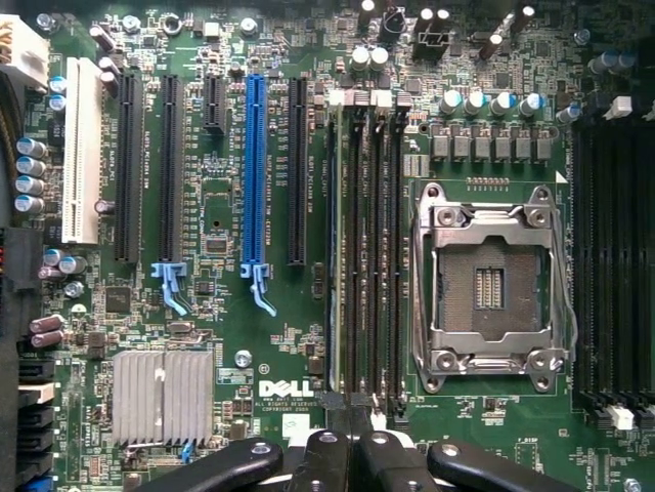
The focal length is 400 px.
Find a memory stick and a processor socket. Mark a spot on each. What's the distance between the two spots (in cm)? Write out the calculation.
Memory stick: at (335, 246), depth ≈ 19.5 cm
Processor socket: at (489, 287), depth ≈ 20.1 cm
Difference across the image ≈ 8.0 cm
Depth difference = 20.1 − 19.5 = 0.6 cm
Straight-line distance = √(difference across the image² + depth difference²) = √(8.0² + 0.6²) = 8.0 cm
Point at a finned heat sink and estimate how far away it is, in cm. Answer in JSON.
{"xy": [162, 395], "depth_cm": 19.0}
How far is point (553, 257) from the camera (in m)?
0.200
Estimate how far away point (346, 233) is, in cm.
20.1
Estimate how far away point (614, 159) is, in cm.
20.5
